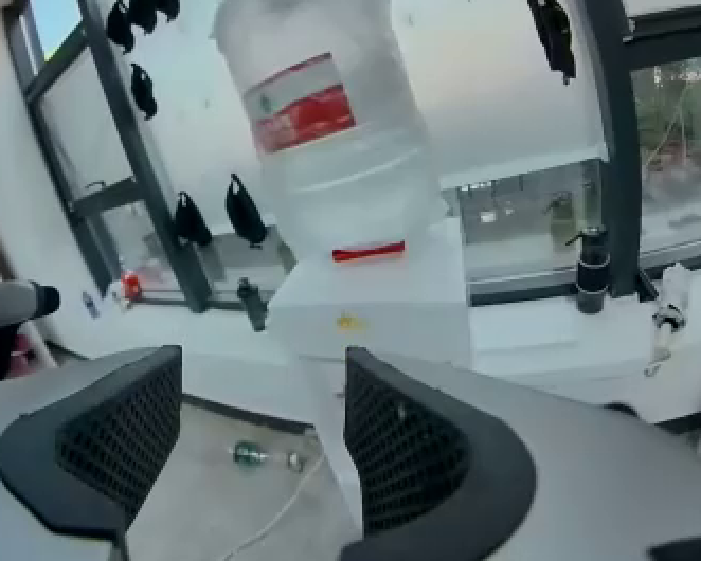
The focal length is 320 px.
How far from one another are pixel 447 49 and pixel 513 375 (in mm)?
862

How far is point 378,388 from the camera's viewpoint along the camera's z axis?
0.087 metres

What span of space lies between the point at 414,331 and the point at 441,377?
37.7cm

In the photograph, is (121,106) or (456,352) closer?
(456,352)

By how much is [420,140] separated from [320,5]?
0.220 m

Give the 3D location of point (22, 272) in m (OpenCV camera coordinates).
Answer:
(-2.398, 0.097, 1.634)

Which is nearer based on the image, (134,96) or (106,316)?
(134,96)

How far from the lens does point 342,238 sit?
46.4 centimetres

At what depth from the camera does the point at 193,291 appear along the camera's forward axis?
1412 mm

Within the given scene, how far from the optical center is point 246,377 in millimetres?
1170

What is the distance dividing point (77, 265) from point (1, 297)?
82.32 inches

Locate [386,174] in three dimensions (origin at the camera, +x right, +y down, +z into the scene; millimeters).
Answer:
(50, -134, 408)

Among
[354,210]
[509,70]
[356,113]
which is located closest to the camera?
[356,113]

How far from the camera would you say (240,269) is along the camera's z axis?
1.374 metres

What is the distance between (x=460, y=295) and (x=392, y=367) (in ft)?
1.177

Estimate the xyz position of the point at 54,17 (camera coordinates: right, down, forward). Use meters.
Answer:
(-1.555, -1.378, 0.853)

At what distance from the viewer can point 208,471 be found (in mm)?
1123

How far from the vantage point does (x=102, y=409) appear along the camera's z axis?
2.33 inches

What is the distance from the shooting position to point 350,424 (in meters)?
0.104

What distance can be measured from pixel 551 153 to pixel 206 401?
1594mm

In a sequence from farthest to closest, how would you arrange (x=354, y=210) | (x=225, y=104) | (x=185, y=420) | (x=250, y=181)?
(x=185, y=420), (x=250, y=181), (x=225, y=104), (x=354, y=210)

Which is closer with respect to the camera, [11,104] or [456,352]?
[456,352]

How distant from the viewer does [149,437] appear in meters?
0.080
